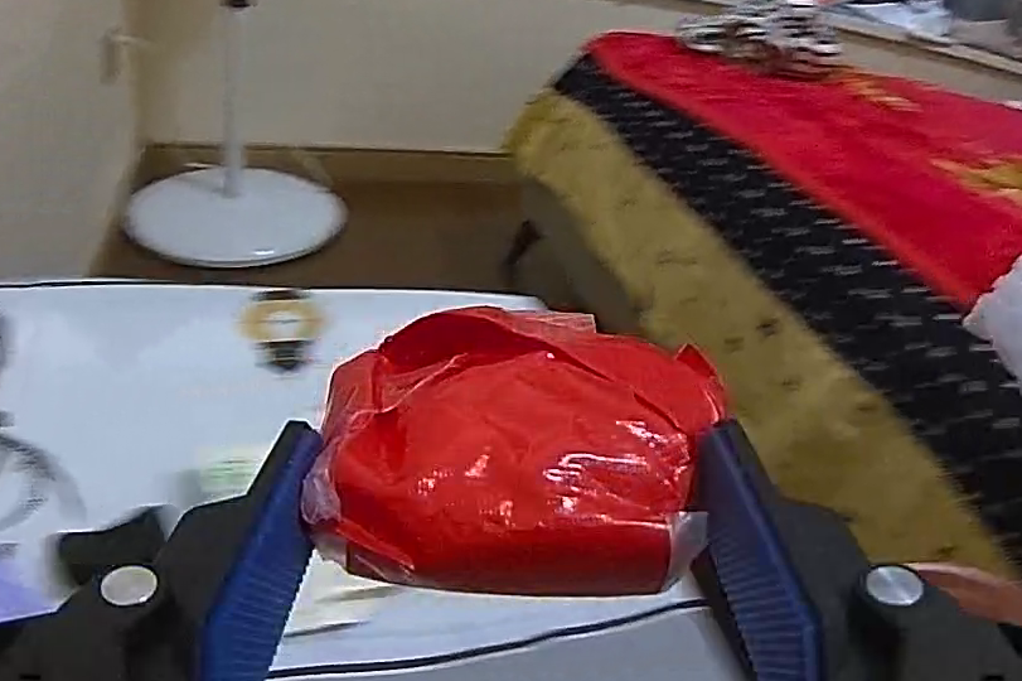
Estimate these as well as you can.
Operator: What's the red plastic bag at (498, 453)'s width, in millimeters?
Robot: 56 millimeters
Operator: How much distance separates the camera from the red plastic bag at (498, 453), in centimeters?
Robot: 10.9 centimeters
